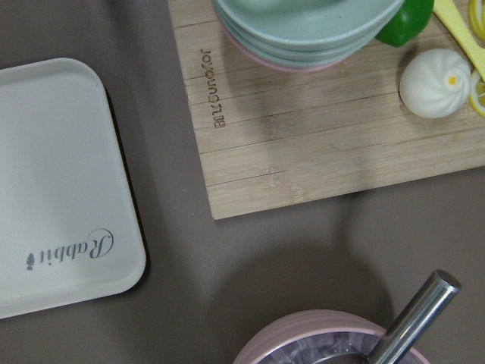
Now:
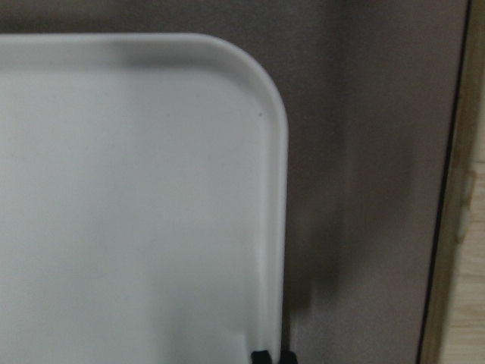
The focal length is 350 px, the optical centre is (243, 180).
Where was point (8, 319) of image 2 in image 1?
[8, 199]
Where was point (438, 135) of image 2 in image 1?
[177, 75]
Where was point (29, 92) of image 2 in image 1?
[0, 92]
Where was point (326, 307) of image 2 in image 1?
[154, 164]
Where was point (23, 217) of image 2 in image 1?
[7, 147]
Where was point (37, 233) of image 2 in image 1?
[14, 154]
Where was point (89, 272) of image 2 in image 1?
[40, 167]
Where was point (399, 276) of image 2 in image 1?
[182, 141]
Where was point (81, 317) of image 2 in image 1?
[41, 190]
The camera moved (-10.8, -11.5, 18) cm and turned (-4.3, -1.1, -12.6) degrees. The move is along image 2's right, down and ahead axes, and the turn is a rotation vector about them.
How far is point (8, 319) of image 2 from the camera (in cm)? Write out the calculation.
In image 1: (8, 199)
Lens distortion: small
Corrected for the turn = (8, 199) rotated by (4.3, 1.1, 12.6) degrees = (21, 122)
Parallax in y = 122 - 319 = -197 px
Pixels from centre = 122 - 180 = -58 px
Depth = (focal length × move down - pixels from centre × move ahead) / parallax = (350 × (-11.5) - (-58) × 18) / (-197) = (-4025 - (-1044)) / (-197) = -2981 / (-197) = 15.1 cm
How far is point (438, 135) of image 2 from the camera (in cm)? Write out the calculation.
In image 1: (177, 75)
Lens distortion: small
Corrected for the turn = (177, 75) rotated by (4.3, 1.1, 12.6) degrees = (210, 35)
Parallax in x = 210 - 438 = -228 px
Pixels from centre = 210 - 243 = -33 px
Depth = (focal length × move right - pixels from centre × move ahead) / parallax = (350 × (-10.8) - (-33) × 18) / (-228) = (-3780 - (-594)) / (-228) = -3186 / (-228) = 14.0 cm
